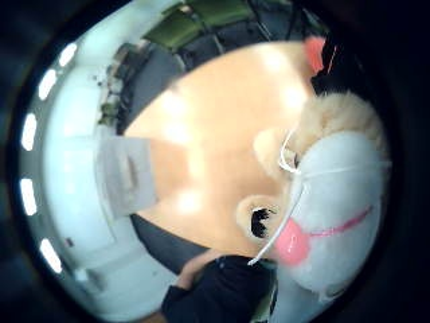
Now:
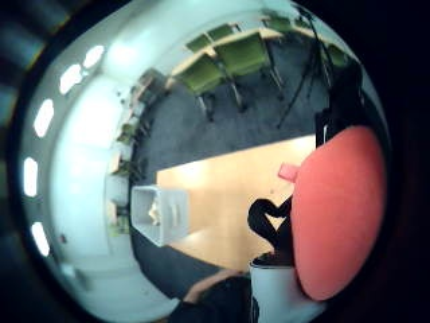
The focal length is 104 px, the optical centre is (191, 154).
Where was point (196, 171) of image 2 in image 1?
[161, 115]
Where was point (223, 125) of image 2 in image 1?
hidden
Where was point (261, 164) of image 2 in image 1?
[254, 78]
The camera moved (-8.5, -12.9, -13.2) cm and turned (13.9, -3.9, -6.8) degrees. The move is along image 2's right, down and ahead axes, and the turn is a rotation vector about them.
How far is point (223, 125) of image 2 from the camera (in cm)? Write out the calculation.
Match in image 1: hidden, so can't triangulate
Depth by eye ≈ 121.0 cm
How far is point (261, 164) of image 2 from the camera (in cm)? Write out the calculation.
Match in image 1: (254, 78)
Lens distortion: too large to triangulate
Depth by eye ≈ 30.9 cm
